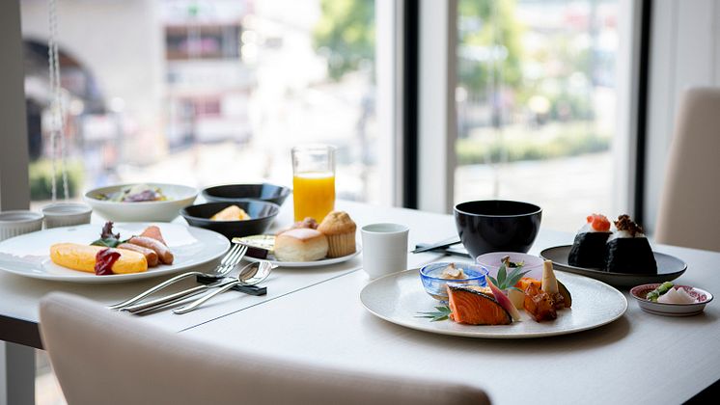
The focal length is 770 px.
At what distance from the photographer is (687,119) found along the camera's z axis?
1.89 meters

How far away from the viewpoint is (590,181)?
3.77m

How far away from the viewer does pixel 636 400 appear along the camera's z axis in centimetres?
76

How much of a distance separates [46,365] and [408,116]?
1.38 meters

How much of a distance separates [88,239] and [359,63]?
6.06ft

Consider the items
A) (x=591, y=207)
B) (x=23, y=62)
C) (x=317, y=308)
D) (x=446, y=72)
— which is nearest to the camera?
(x=317, y=308)

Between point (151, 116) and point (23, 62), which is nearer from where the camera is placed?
point (23, 62)

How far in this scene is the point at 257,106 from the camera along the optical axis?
330 centimetres

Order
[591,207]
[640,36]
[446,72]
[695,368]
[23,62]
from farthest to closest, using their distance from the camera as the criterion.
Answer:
[591,207]
[640,36]
[446,72]
[23,62]
[695,368]

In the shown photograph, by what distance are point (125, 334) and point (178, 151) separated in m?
2.94

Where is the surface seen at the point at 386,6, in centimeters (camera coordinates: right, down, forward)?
(9, -65, 257)

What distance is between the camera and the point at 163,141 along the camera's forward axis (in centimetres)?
344

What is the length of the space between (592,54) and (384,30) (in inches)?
51.5

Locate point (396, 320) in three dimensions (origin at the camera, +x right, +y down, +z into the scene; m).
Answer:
(0.05, 0.15, 0.96)

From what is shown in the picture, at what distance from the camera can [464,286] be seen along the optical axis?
103 centimetres

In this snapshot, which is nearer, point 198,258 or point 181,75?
point 198,258

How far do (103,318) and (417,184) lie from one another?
218cm

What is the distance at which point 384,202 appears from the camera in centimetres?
275

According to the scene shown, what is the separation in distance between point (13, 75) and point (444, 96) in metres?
1.36

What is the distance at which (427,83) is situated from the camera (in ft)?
8.54

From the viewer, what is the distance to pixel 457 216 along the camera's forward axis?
125 cm

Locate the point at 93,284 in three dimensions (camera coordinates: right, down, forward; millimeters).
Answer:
(-399, 123, 1156)

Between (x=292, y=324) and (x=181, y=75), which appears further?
(x=181, y=75)
